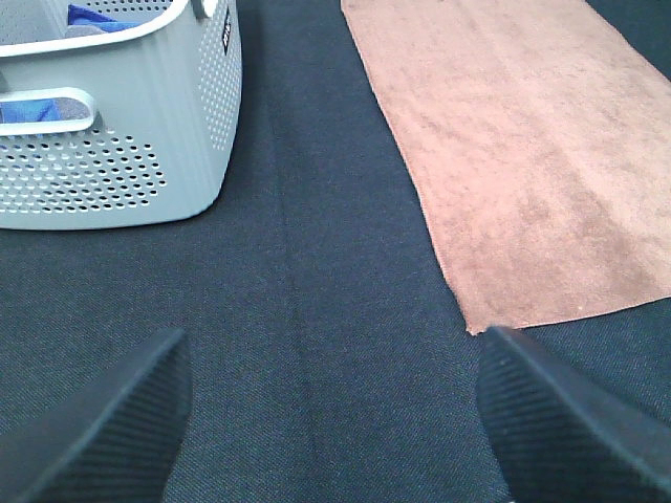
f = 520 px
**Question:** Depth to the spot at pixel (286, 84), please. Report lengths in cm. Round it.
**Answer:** About 59 cm.

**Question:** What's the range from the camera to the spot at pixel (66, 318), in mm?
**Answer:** Close to 403 mm.

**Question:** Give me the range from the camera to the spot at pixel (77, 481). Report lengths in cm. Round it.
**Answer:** That's 7 cm.

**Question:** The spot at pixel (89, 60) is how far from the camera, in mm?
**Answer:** 324 mm or so.

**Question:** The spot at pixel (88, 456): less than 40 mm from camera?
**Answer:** no

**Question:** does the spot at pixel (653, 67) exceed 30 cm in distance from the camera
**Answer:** yes

